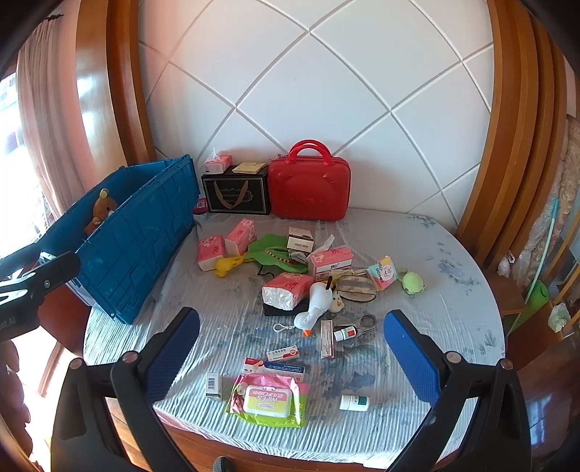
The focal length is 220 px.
depth separation the small white pill bottle located at x=354, y=403 to the spot at pixel x=133, y=162: 477 mm.
the white plush duck located at x=315, y=305 distance from lens: 505 mm.
the pink-and-green wipes pack located at x=268, y=403 distance from lens: 362 mm.
the pink-and-green wipes pack located at x=268, y=403 ↔ the small white pill bottle located at x=354, y=403 distance: 174 mm.
the red handled case located at x=308, y=189 camera depth: 761 mm.
the spot at pixel x=373, y=282 camera range: 567 mm.
the spot at pixel x=386, y=263 camera depth: 597 mm.
